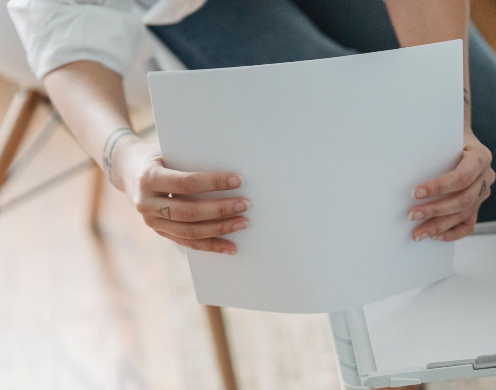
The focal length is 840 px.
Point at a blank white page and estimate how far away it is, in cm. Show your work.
Location: (319, 171)
Opposite edges: (188, 251), (461, 127)
Span in the image = sqrt((461 - 188)**2 + (251 - 127)**2) = 300 px
Actual span ~ 26.5 cm
Depth = focal length * actual span / span in the image = 840 * 26.5 / 300 = 74.2 cm
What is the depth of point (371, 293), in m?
0.79
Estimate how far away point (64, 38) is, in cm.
104.5
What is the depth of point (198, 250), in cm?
81.7
